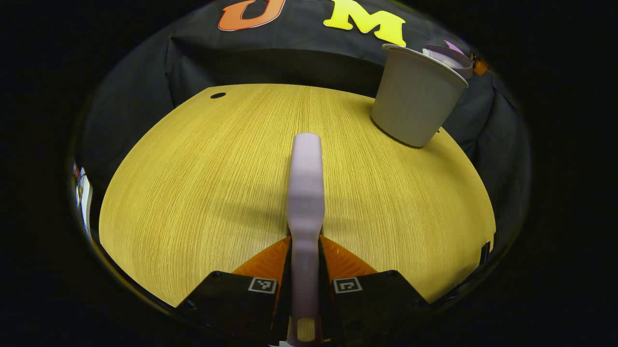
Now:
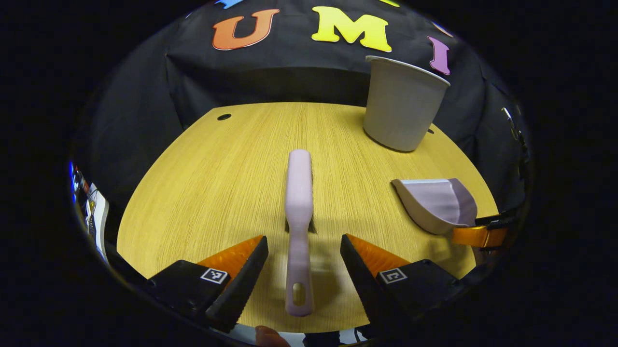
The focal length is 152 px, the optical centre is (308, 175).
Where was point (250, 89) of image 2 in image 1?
[252, 68]
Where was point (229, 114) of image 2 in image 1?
[223, 93]
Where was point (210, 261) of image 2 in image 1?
on the gripper
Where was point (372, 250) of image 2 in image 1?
on the gripper
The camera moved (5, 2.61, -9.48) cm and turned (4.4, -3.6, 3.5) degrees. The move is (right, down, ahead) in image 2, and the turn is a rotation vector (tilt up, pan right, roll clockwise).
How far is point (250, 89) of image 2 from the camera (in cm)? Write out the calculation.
In image 1: (252, 68)
Lens distortion: too large to triangulate
Depth: about 53.7 cm
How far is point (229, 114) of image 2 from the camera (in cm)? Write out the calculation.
In image 1: (223, 93)
Lens distortion: too large to triangulate
Depth: about 48.2 cm
